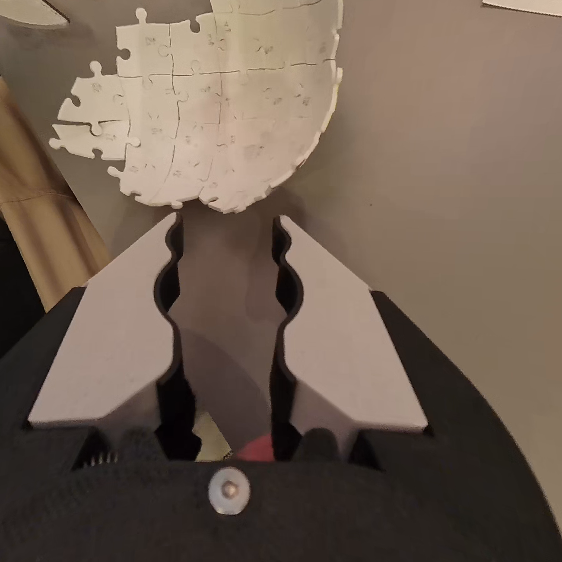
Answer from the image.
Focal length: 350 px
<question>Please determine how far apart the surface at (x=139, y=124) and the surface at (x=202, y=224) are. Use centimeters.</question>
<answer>6.9 centimeters.</answer>
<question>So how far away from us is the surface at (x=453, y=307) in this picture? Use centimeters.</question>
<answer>15.5 centimeters.</answer>
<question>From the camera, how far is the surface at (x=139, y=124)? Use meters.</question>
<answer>0.184 meters.</answer>
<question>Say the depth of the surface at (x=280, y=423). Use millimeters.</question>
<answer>171 millimeters.</answer>
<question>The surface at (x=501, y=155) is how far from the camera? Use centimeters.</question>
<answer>15.4 centimeters.</answer>
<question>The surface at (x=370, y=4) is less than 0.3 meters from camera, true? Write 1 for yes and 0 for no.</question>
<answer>1</answer>
